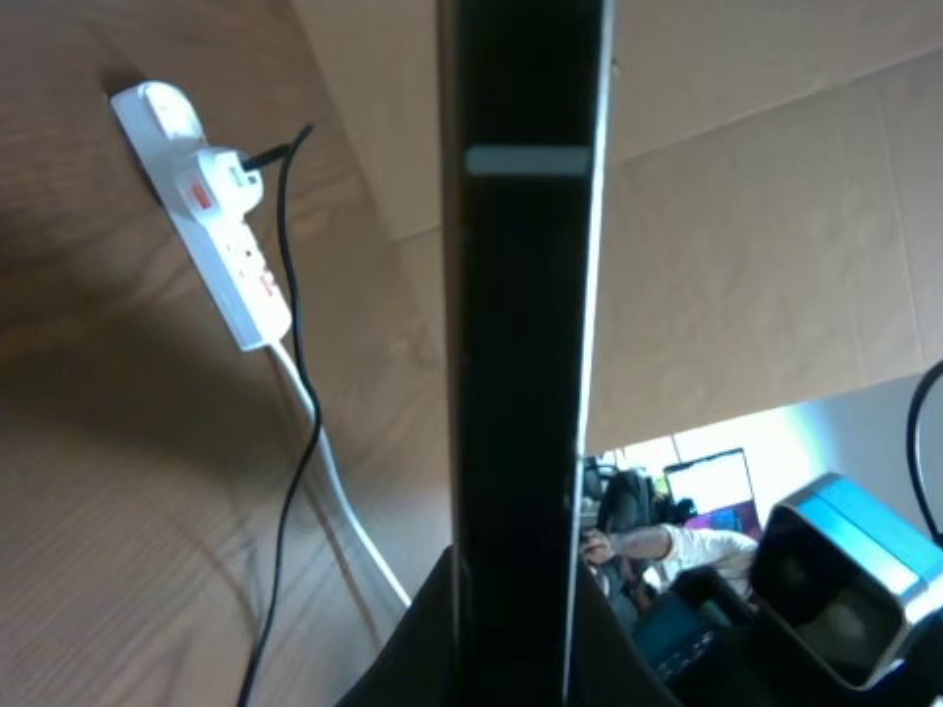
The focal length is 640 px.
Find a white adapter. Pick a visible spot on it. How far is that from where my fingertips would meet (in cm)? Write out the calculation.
Where the fingertips would meet: at (507, 580), depth ≈ 9.5 cm
White adapter: at (209, 193), depth ≈ 45.2 cm
Forward = object depth - fingertip depth = 45.2 - 9.5 = 35.7 cm
Right of the fingertips ≈ -21.6 cm
Down from the fingertips ≈ -14.8 cm
Straight-line distance = √(forward² + right² + down²) = √(35.7² + (-21.6)² + (-14.8)²) = 44.3 cm
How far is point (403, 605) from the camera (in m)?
0.652
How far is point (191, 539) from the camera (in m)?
0.406
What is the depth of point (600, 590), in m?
0.078
